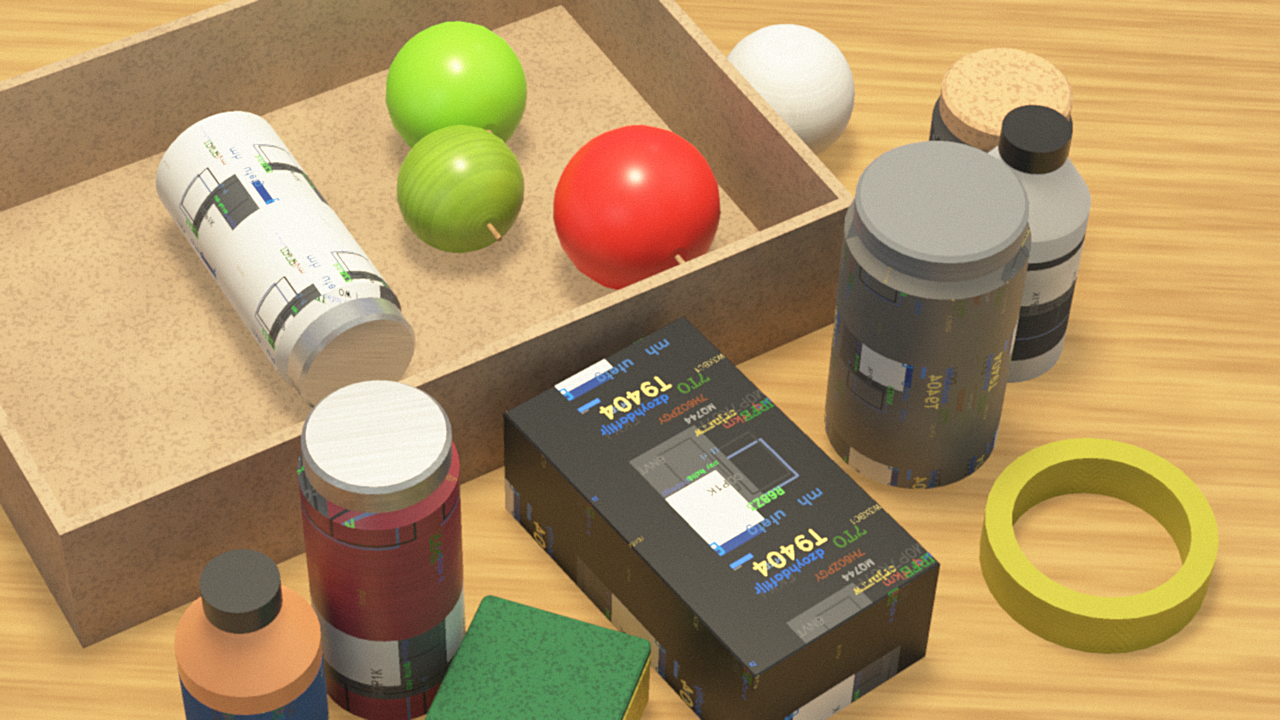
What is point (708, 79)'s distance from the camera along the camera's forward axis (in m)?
1.328

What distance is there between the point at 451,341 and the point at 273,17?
18.8cm

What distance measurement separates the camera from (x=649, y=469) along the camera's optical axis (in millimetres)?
1161

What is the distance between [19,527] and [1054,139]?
469 mm

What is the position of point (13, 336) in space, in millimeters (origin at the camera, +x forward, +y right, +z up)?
(1285, -285, 11)

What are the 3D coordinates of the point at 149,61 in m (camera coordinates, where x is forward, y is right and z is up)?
(1.326, -0.230, 0.140)

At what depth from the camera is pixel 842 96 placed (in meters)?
1.341

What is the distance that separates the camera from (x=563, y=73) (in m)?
1.414

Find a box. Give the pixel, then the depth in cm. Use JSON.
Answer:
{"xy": [717, 533], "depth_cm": 113.9}

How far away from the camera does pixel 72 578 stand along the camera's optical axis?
44.81 inches

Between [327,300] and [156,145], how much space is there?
7.41 inches

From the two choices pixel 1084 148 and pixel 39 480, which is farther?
pixel 1084 148

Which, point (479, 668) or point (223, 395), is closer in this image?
point (479, 668)

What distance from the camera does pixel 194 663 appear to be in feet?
3.489

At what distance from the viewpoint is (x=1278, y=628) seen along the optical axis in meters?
1.193

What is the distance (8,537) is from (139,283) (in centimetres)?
15.4

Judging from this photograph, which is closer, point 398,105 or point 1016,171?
point 1016,171

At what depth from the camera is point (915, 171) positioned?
1165 millimetres
